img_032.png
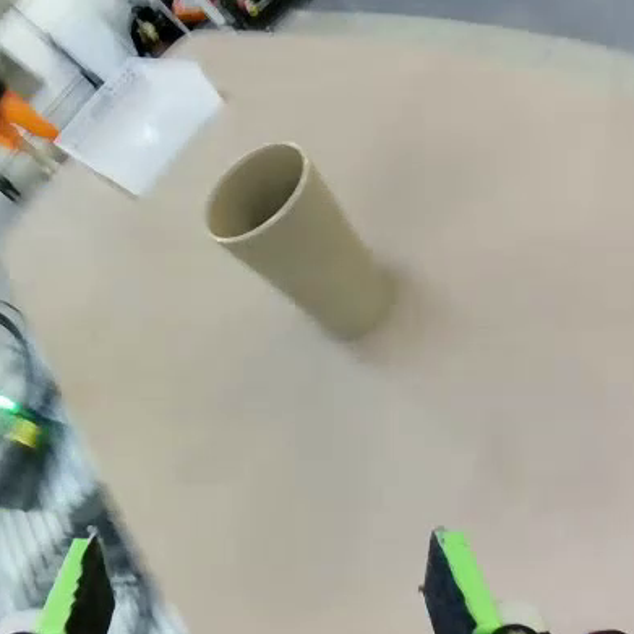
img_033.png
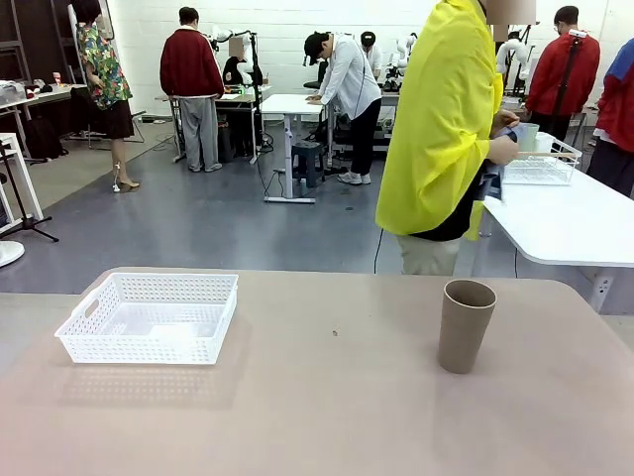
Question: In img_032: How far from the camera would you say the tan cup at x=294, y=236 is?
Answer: 0.371 metres.

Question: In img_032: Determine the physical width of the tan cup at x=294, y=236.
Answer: About 0.071 metres, judging by the image.

